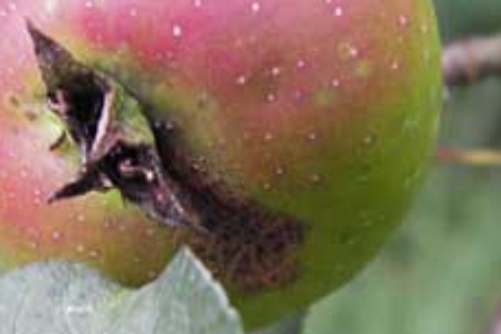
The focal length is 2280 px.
Input: What's the overall length of the dried calyx?
Output: 2.0 cm
